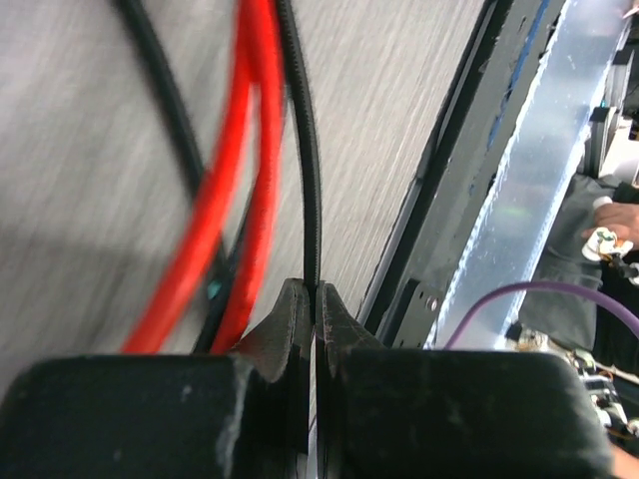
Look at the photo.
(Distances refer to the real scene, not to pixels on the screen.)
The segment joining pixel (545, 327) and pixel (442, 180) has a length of 768 millimeters.
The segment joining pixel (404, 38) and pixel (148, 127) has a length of 148 millimeters.
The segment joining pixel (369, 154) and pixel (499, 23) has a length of 184 millimeters.
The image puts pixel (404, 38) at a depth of 203 millimeters.
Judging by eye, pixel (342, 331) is 95 millimeters from the camera.
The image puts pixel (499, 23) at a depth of 296 millimeters.
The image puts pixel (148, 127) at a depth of 116 millimeters.
